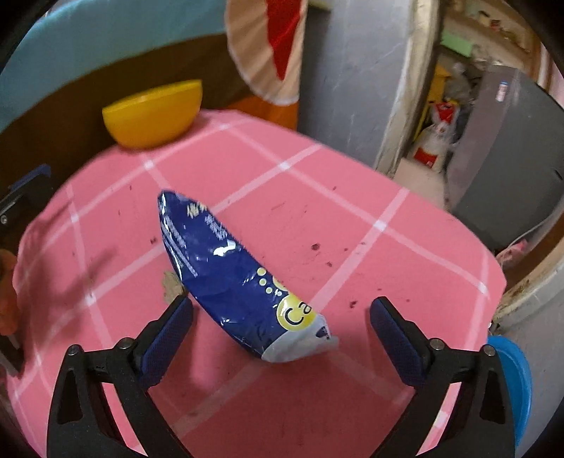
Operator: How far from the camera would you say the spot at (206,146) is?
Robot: 21.3 centimeters
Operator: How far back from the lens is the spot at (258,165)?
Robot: 19.9 centimeters
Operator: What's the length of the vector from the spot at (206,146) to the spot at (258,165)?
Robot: 6.9 centimeters
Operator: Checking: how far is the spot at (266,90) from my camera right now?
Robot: 36.8 centimeters
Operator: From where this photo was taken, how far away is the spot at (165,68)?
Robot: 21.6 centimeters
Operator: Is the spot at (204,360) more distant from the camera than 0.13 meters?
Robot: no
